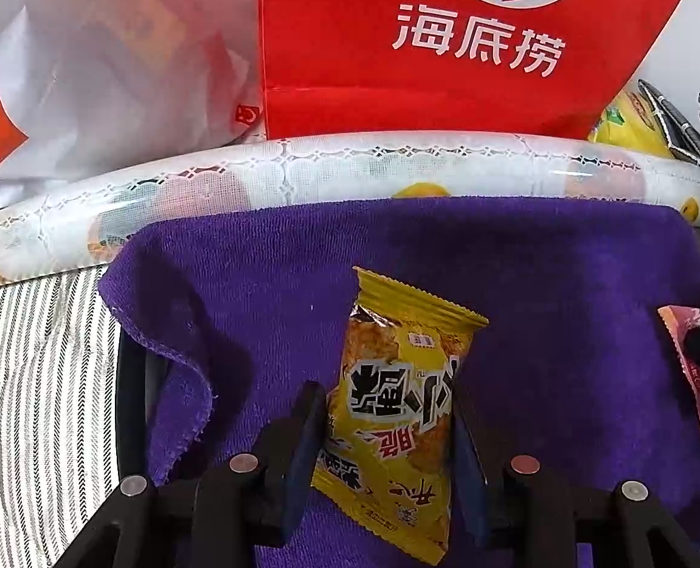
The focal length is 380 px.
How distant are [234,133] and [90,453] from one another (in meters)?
0.20

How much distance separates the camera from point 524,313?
0.17 metres

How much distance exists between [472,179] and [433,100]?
0.193 feet

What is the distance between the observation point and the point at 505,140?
172mm

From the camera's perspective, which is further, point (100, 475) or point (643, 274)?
point (643, 274)

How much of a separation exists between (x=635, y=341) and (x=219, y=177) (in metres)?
0.23

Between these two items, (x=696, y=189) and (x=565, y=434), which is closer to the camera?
(x=565, y=434)

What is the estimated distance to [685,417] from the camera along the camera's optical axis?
143mm

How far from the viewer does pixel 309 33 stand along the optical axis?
15.0 cm

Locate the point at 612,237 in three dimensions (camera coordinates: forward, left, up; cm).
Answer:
(18.9, -16.1, 3.1)

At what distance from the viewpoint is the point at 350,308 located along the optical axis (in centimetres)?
16.2

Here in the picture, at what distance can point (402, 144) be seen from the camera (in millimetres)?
162

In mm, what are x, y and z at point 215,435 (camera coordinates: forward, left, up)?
(129, 53, -57)

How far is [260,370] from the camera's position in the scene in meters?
0.15

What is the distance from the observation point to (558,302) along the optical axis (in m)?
0.17

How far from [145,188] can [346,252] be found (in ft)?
0.31

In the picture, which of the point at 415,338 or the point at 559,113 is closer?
the point at 415,338

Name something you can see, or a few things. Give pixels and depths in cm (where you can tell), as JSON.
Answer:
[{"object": "purple towel", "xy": [561, 279], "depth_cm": 18.1}, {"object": "striped cloth", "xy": [14, 401]}, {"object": "yellow snack packet", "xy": [399, 418], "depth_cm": 9.5}]
